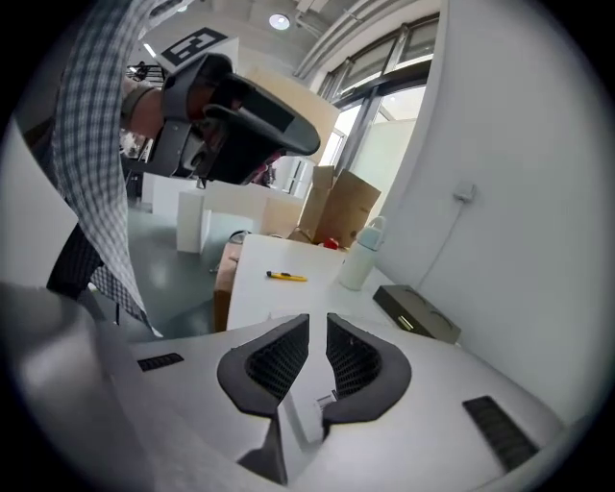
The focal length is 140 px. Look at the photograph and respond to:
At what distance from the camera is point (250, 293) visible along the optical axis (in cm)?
25.5

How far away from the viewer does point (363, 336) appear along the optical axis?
0.232ft

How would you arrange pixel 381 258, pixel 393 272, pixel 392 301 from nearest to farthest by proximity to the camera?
pixel 392 301
pixel 393 272
pixel 381 258

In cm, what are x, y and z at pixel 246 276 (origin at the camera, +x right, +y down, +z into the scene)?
(-14.6, 6.8, 29.5)

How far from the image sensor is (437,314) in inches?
12.96

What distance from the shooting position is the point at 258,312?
0.223 metres

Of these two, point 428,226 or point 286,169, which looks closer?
point 428,226

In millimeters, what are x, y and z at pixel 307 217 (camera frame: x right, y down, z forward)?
(-43, -169, 898)

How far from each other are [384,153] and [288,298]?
4.984 ft

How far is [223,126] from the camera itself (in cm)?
9.7

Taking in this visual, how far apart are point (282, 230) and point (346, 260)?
130.8cm

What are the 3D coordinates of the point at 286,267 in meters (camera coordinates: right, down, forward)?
(-0.074, 0.063, 0.391)

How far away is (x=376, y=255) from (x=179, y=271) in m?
1.511

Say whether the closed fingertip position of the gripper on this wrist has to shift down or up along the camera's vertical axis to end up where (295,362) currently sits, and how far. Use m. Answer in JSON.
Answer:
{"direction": "down", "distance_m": 0.029}

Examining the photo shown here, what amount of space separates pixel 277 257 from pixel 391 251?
1.912ft

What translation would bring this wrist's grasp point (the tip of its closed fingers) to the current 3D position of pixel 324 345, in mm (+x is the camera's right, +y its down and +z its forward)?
(24, 109, 99)

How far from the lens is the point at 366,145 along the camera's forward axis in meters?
1.394

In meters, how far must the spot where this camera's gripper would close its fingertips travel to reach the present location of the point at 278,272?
0.260

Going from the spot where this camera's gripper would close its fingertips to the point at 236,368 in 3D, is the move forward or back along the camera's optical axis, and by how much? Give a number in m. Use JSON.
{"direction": "back", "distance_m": 0.062}

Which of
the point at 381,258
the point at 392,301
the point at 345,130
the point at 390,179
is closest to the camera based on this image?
the point at 392,301

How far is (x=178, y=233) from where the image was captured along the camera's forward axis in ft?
3.708

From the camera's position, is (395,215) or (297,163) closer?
(395,215)

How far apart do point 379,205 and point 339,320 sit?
1.217 m

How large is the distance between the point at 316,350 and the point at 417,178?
840mm

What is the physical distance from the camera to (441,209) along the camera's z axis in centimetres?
50.9

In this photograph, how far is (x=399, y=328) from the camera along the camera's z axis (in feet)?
0.969
